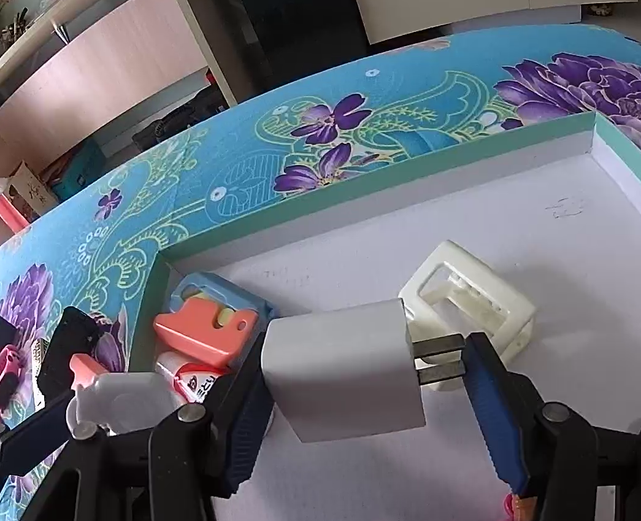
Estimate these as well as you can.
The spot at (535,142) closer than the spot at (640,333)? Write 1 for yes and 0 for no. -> 0
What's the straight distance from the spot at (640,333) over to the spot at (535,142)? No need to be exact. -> 0.12 meters
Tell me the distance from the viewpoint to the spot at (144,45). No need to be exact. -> 1.13 meters
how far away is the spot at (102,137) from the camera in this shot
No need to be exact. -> 1.55 meters
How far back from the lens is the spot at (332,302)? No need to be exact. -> 0.19 meters
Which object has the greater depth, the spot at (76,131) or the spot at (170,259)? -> The spot at (76,131)
